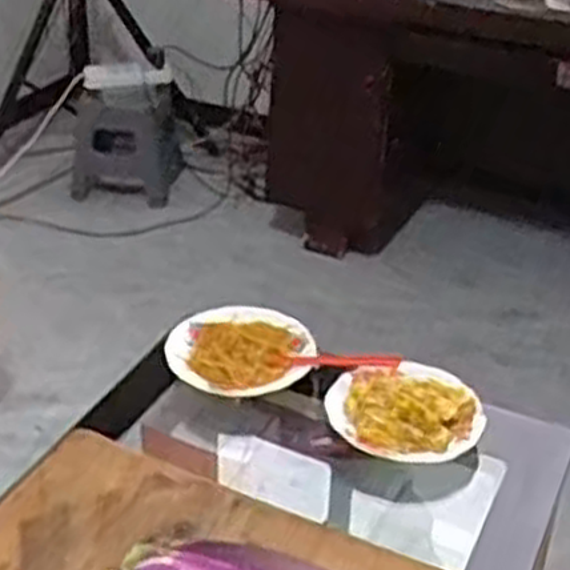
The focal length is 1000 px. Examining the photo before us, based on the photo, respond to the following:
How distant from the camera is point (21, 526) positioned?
0.713m

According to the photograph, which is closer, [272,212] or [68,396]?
[68,396]

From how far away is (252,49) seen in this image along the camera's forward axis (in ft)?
8.137

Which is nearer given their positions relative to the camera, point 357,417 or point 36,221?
point 357,417

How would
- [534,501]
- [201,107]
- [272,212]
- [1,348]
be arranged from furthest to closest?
[201,107] > [272,212] > [1,348] > [534,501]

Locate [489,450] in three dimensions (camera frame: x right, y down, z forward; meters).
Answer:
(0.260, 0.210, 1.301)

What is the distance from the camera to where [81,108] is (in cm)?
276.8

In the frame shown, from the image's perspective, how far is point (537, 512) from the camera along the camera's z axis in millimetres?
1284

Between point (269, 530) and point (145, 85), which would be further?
point (145, 85)

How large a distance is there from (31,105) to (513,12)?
1383mm

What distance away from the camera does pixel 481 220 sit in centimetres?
287.6

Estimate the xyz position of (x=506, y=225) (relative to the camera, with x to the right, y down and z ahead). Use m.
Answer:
(0.627, -0.169, 2.858)

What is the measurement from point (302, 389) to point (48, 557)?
72.5cm

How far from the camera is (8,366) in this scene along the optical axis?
1978 mm

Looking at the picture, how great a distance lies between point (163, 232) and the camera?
2725 millimetres

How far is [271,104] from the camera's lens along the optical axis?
2673 millimetres

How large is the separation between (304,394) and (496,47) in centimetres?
114.8

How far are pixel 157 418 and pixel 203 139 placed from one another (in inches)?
63.95

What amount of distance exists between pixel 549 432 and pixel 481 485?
124 millimetres

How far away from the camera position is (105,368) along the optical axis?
2.113 meters

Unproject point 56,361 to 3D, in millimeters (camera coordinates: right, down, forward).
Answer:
(-474, 158, 2077)

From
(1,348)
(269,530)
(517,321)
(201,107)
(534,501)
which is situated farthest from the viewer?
(201,107)

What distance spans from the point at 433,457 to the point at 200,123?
1.864 meters
